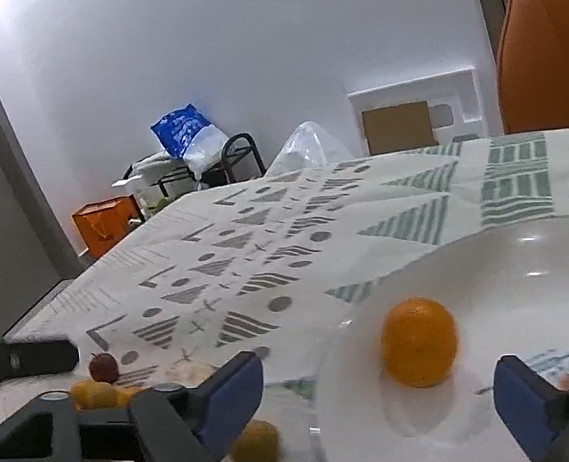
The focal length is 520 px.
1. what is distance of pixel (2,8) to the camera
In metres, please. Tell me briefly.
The camera is separated from pixel (2,8) by 2.438m.
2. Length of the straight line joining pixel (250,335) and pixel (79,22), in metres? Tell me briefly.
Pixel (250,335) and pixel (79,22) sit about 2.371m from each other.
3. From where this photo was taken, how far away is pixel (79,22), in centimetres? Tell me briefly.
The distance from the camera to pixel (79,22) is 224.0cm.
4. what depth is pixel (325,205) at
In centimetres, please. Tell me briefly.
Along the camera's viewing axis, pixel (325,205) is 50.6cm out.
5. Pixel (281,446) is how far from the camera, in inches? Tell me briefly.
The depth of pixel (281,446) is 10.1in.
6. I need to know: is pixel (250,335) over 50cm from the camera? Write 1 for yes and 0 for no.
0
